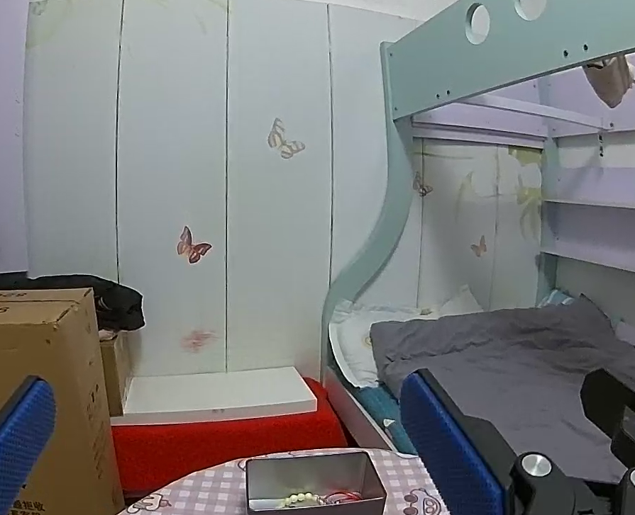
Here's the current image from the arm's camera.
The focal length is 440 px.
Distance, the point at column 148, row 144 to the point at column 380, row 314, in feet? roughly 3.5 ft
Compute the depth of the point at column 480, row 101 in camera coordinates. Use feet. roughly 4.3 ft
How much distance lies between the point at column 200, row 130 and the point at column 452, row 453, point to point, in feet? roughly 5.0 ft
Which lies at a shorter distance from the camera: the point at column 148, row 144 or the point at column 452, row 453? the point at column 452, row 453
What's the range from the camera to the point at column 423, row 256, in feet? roughly 5.8 ft
